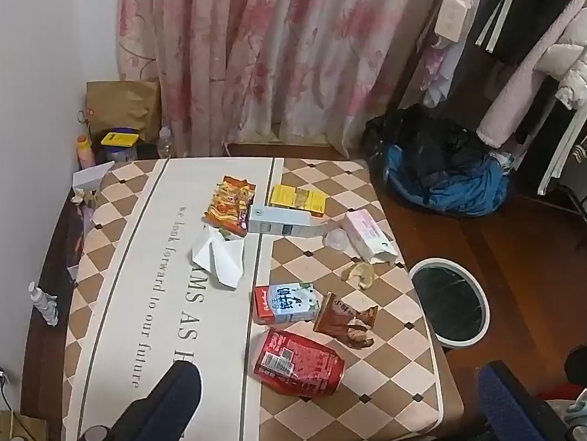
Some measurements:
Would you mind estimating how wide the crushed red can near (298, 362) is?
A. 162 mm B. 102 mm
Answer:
B. 102 mm
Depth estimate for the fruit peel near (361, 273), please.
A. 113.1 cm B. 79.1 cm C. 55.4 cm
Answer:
C. 55.4 cm
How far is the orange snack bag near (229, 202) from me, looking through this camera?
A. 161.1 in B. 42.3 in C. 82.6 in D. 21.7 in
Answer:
D. 21.7 in
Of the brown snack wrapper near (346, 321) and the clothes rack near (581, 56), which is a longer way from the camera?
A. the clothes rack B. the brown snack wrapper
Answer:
A. the clothes rack
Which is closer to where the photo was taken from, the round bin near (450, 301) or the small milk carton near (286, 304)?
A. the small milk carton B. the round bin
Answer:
A. the small milk carton
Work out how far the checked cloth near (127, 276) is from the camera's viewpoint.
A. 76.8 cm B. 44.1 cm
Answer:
B. 44.1 cm
